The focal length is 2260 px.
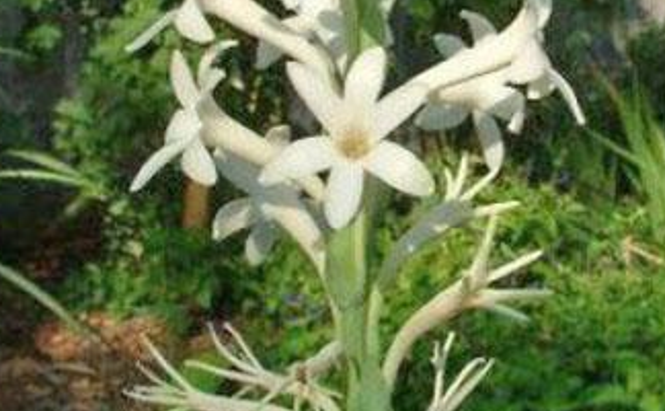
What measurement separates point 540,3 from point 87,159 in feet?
12.5

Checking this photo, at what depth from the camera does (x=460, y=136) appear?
6.65 meters

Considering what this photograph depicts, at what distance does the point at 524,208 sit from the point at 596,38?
3.69 m

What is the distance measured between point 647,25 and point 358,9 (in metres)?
7.51

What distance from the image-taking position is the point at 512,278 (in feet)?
18.3

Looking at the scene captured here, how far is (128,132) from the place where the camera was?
241 inches

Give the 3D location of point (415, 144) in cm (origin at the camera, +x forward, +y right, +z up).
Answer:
(673, 25, 18)

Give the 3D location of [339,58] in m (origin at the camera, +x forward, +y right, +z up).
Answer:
(2.60, 0.01, 0.17)

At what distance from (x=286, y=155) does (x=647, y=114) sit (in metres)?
3.65

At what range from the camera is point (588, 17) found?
7.88 meters

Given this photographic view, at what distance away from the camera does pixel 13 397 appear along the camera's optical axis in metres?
5.48

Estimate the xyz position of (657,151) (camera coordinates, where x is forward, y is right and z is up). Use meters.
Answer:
(6.01, 0.87, 0.15)

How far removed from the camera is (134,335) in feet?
19.6

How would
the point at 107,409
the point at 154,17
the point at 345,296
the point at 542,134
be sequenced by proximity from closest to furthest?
1. the point at 345,296
2. the point at 107,409
3. the point at 154,17
4. the point at 542,134

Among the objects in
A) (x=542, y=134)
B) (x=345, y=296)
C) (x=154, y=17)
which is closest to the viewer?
(x=345, y=296)

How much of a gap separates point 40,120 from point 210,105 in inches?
189

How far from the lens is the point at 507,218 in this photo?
5.64 meters

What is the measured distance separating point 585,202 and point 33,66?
172 centimetres

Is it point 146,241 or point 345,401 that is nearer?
point 345,401

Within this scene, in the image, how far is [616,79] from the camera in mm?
8195

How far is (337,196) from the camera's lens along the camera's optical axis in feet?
8.15

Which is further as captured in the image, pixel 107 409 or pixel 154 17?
pixel 154 17

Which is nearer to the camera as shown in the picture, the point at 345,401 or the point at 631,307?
the point at 345,401
